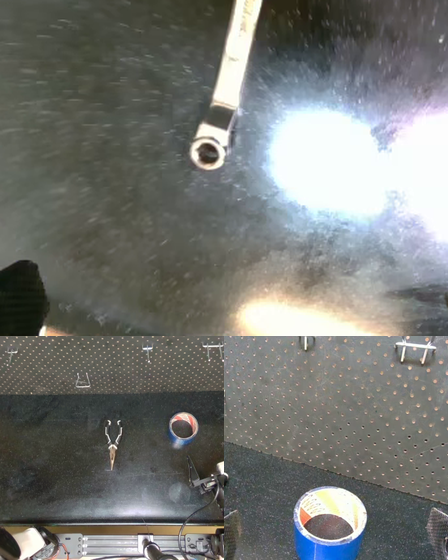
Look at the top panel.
the silver wrench at (235, 38) gripper-relative location:
1 centimeter left, 2 centimeters up and 14 centimeters forward
